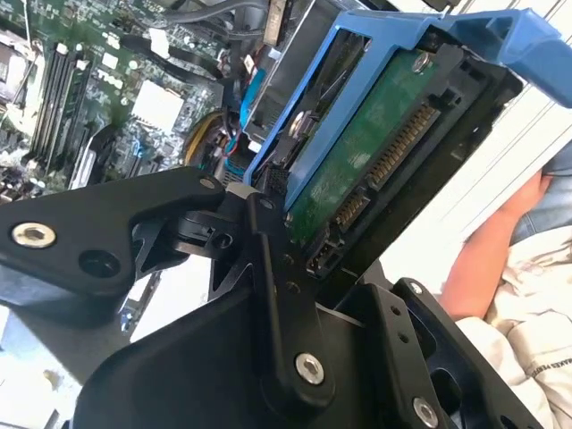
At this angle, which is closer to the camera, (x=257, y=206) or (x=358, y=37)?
(x=257, y=206)

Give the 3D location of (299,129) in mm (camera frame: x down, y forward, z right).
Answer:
(-38, 159, 7)

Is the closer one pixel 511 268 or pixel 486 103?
pixel 486 103

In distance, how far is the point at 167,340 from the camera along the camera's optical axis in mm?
64

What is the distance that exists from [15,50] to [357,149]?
1.342 feet

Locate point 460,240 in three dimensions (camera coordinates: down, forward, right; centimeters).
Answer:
(4.0, 51.6, 25.7)

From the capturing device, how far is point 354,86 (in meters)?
0.120

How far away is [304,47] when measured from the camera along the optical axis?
0.784ft

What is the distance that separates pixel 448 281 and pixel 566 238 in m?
0.222

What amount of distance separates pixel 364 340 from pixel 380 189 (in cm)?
4.0

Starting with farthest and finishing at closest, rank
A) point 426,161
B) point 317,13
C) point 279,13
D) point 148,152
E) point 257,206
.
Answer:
point 148,152
point 317,13
point 279,13
point 257,206
point 426,161

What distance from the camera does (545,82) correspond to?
0.075 metres

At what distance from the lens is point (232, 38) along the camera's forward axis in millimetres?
242

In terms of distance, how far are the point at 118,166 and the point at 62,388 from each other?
40.9cm

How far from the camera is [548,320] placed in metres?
0.614

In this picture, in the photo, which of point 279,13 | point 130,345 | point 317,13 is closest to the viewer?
point 130,345

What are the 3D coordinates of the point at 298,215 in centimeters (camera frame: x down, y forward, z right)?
(0.1, 12.7, 0.5)

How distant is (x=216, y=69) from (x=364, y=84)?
0.180 m

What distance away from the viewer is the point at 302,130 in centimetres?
15.7

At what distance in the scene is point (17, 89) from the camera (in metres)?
0.373

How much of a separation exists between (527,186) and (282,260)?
2.413 feet

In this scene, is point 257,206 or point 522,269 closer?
point 257,206

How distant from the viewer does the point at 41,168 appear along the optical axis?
41.1cm
